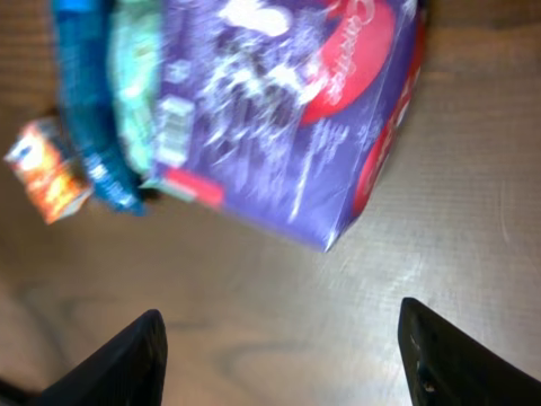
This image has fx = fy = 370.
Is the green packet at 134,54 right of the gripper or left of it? left
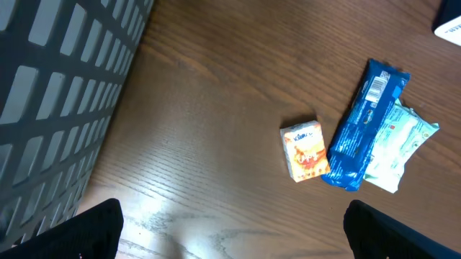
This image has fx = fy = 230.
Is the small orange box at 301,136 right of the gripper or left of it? right
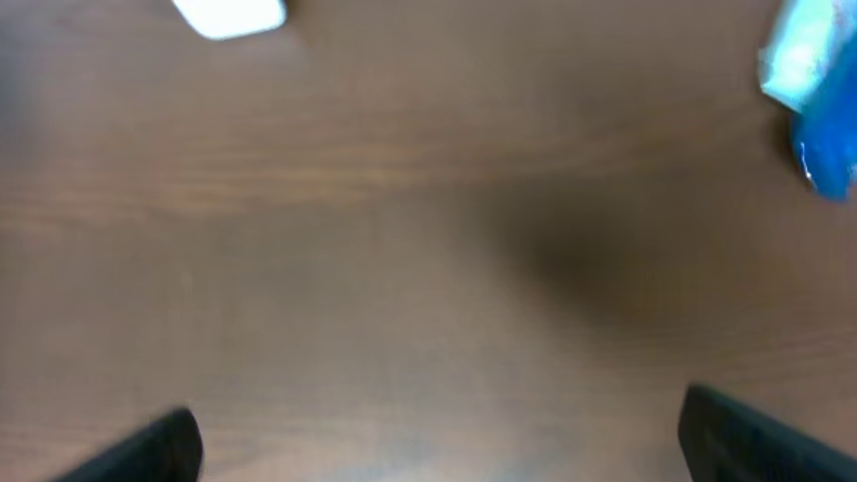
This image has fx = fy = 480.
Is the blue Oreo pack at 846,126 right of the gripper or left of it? right
